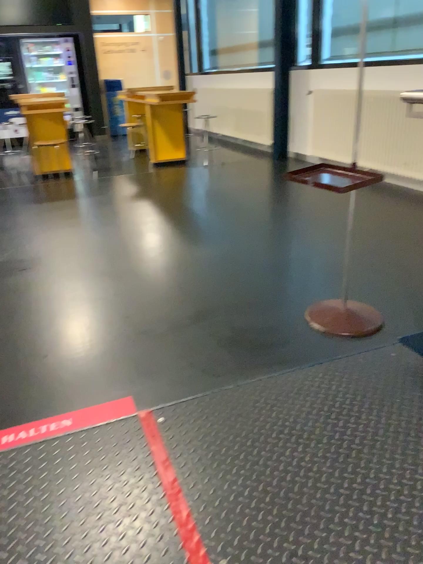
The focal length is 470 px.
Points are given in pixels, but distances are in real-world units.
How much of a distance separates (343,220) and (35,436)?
277 centimetres

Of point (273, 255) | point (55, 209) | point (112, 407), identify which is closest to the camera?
point (112, 407)

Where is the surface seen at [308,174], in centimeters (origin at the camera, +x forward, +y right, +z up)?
(203, 42, 44)

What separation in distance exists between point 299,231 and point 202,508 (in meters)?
2.43

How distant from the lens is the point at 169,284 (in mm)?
2648

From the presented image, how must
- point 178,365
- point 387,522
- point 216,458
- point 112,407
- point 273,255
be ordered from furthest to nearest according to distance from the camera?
point 273,255 → point 178,365 → point 112,407 → point 216,458 → point 387,522

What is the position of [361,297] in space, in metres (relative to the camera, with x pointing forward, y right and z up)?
(2.38, 0.76, -0.11)

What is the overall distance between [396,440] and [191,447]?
65 cm

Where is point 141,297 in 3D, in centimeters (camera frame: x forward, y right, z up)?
(251, -37, -12)

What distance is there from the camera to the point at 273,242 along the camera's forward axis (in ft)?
10.6

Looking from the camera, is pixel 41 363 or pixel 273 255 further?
pixel 273 255

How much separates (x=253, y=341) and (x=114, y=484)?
89cm

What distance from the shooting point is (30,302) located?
2518 millimetres

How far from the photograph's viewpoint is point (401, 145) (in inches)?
169

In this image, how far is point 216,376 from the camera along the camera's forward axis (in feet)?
6.03

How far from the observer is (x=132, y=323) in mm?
2248

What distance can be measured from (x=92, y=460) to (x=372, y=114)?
4.28 m

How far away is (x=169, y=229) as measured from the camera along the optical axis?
3590mm

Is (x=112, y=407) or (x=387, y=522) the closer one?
(x=387, y=522)

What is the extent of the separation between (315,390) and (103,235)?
7.46ft

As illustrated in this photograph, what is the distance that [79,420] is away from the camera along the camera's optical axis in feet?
5.33

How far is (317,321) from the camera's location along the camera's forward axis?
2152 millimetres

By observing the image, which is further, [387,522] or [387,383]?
[387,383]
